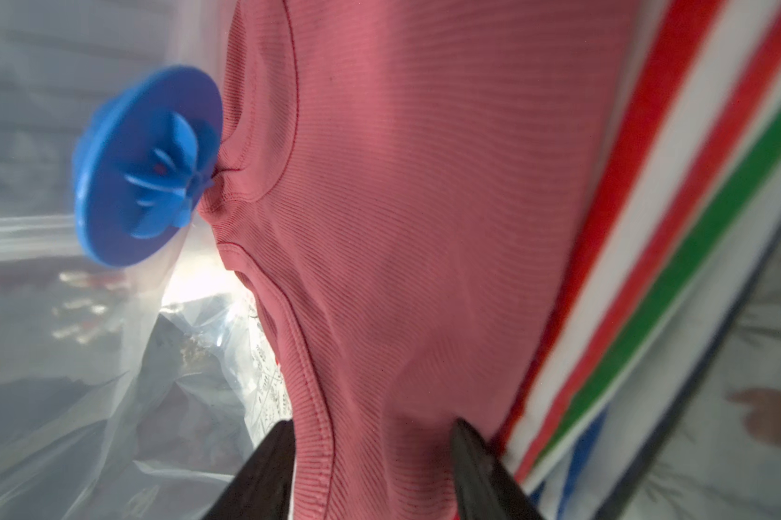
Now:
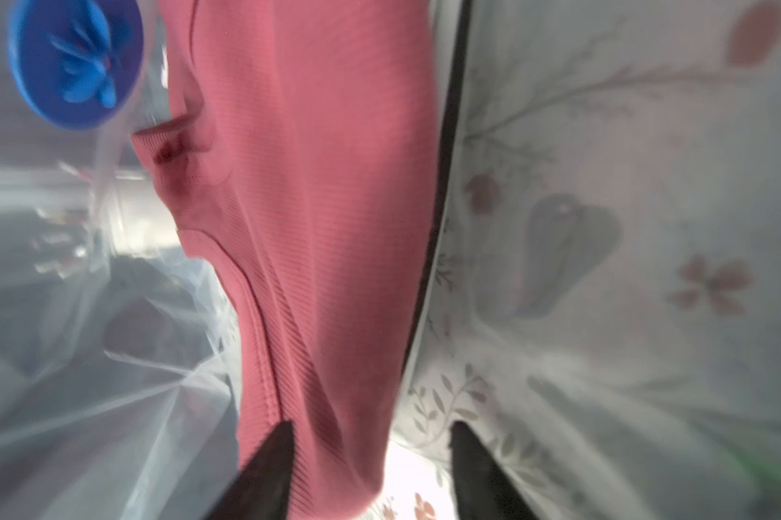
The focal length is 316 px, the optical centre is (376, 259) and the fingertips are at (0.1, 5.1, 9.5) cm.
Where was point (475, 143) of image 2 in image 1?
[766, 342]
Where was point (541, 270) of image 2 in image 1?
out of view
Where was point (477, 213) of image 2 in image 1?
[755, 439]
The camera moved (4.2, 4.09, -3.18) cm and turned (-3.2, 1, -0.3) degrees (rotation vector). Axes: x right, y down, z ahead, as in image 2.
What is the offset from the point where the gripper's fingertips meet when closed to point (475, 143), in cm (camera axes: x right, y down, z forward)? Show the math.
Match in image 1: (766, 342)
Lens distortion: small
With the camera's turn undone = (766, 342) rotated by (3.2, -1, 0.3) degrees = (747, 324)
Parallax in x = 747 − 475 = 272 px
Pixels from centre = 747 − 376 = 371 px
Depth = (focal length × move right − pixels from centre × move ahead) ÷ parallax = (316 × 4.2 − 371 × (-3.18)) ÷ 272 = (1327.2 − (-1179.78)) ÷ 272 = 2506.98 ÷ 272 = 9.2 cm
Right of the camera ≈ 2.9 cm
Down from the camera ≈ -3.2 cm
Offset = (right, down, depth) − fingertips = (2.9, -3.2, 9.2) − (0.1, 5.1, 9.5) = (2.8, -8.3, -0.3) cm
Would closing now pinch that exact spot? no
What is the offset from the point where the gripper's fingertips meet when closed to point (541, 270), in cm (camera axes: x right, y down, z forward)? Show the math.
Match in image 1: out of view, so can't triangulate
Depth ≈ 7.9 cm
Right of the camera = (x − centre x) × depth ÷ focal length = (541 − 376) × 7.9 ÷ 316 = 4.1 cm
Down from the camera = (y − centre y) × depth ÷ focal length = (270 − 259) × 7.9 ÷ 316 = 0.3 cm
Offset = (right, down, depth) − fingertips = (4.1, 0.3, 7.9) − (0.1, 5.1, 9.5) = (4.0, -4.8, -1.6) cm
Would closing now pinch that exact spot? no
